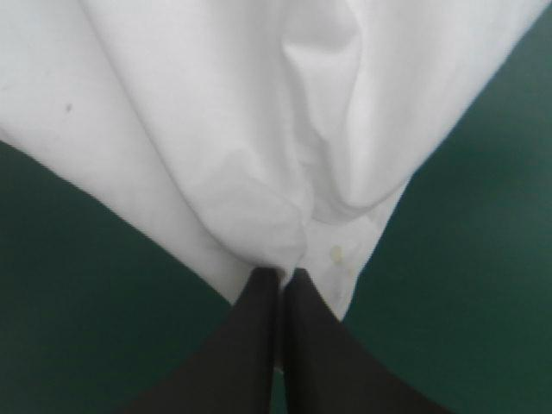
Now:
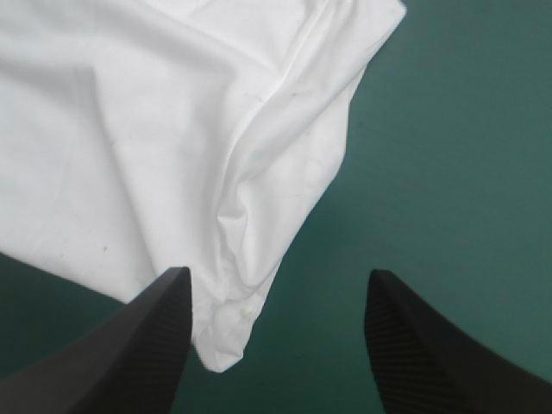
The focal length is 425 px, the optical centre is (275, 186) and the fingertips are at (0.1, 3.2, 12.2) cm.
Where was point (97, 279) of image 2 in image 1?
[55, 157]
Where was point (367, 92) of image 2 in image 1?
out of view
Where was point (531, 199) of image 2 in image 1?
out of view
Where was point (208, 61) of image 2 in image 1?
out of view
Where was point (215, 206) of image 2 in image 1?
[277, 17]
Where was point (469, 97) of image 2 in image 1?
out of view
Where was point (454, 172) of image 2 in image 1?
out of view
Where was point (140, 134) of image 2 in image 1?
out of view
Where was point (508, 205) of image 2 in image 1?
out of view
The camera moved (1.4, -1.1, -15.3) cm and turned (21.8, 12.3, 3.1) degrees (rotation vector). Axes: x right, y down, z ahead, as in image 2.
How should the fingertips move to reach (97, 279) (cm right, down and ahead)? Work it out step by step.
In image 1: (55, 157)
Lens distortion: small
With the camera's turn undone = (55, 157) rotated by (-21.8, -12.3, -3.1) degrees = (-93, 351)
Parallax in x = -93 − 97 = -190 px
Pixels from centre = -93 − 275 = -368 px
Depth = (focal length × move right − pixels from centre × move ahead) ÷ parallax = (425 × 1.4 − (-368) × (-15.3)) ÷ (-190) = (595 − 5630.4) ÷ (-190) = -5035.4 ÷ (-190) = 26.5 cm
Right of the camera ≈ -10.9 cm
Down from the camera ≈ 5.7 cm
Offset = (right, down, depth) − fingertips = (-10.9, 5.7, 26.5) − (0.1, 3.2, 12.2) = (-11.0, 2.5, 14.3) cm
Would the fingertips close on that exact spot? no
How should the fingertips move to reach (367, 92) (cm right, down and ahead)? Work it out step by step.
In image 1: out of view, so can't triangulate
Depth by eye ≈ 26.8 cm
Right of the camera = (x − centre x) × depth ÷ focal length = (367 − 275) × 26.8 ÷ 425 = 5.8 cm
Down from the camera = (y − centre y) × depth ÷ focal length = (92 − 186) × 26.8 ÷ 425 = -5.9 cm
Offset = (right, down, depth) − fingertips = (5.8, -5.9, 26.8) − (0.1, 3.2, 12.2) = (5.7, -9.1, 14.6) cm
Would the fingertips close on that exact spot? no
